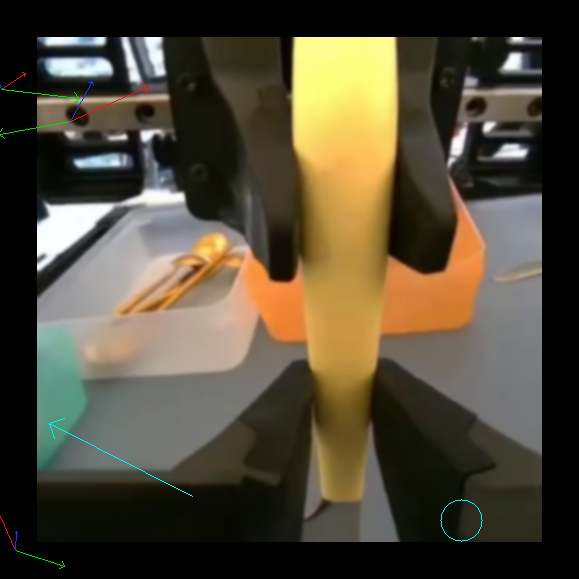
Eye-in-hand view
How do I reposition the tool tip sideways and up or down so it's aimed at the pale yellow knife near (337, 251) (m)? left 0.003 m, up 0.036 m
